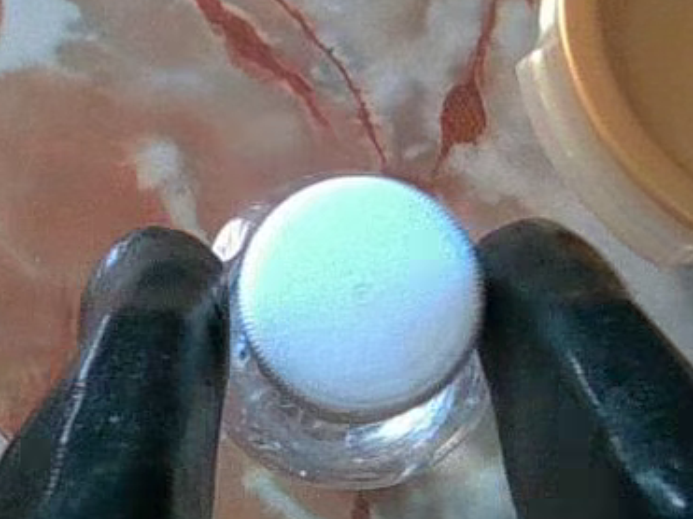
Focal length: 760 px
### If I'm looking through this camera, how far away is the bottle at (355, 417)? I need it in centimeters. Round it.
9 centimeters.

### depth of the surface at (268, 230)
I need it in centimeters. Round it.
Estimated at 9 centimeters.

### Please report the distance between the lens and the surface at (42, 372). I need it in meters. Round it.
0.21 meters from the camera.

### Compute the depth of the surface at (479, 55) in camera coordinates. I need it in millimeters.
234 millimeters.

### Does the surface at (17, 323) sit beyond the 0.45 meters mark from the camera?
no

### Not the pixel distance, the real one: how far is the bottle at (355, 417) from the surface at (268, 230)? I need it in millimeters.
That's roughly 24 millimeters.

